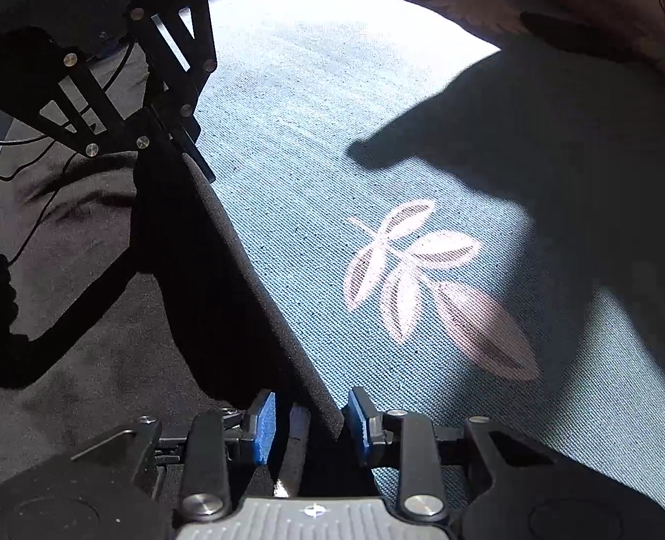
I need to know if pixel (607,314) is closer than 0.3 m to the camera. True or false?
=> true
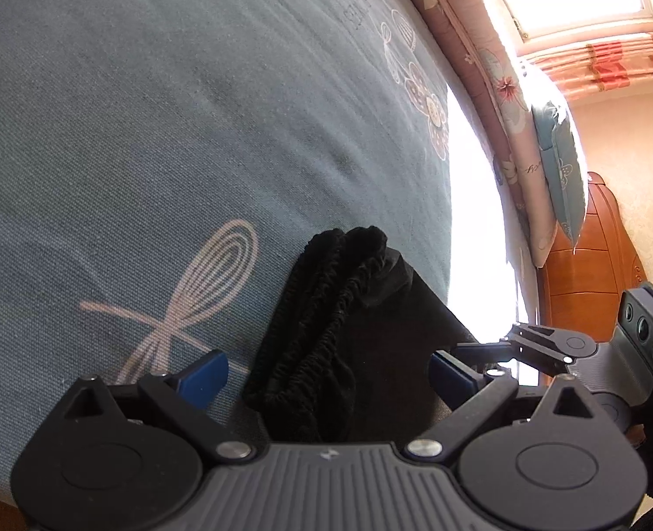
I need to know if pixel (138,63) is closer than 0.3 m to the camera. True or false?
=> true
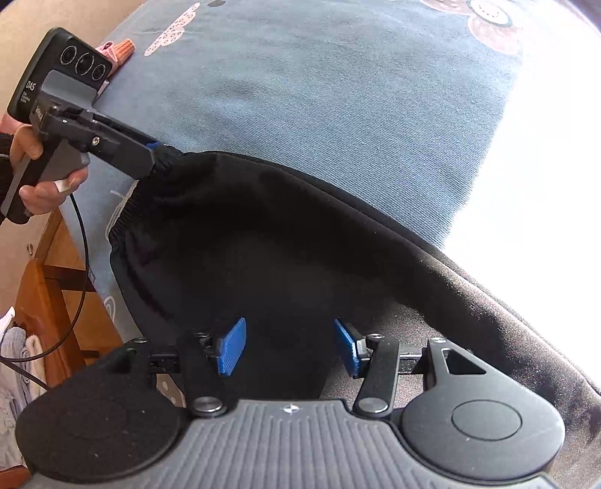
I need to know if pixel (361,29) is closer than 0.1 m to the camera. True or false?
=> false
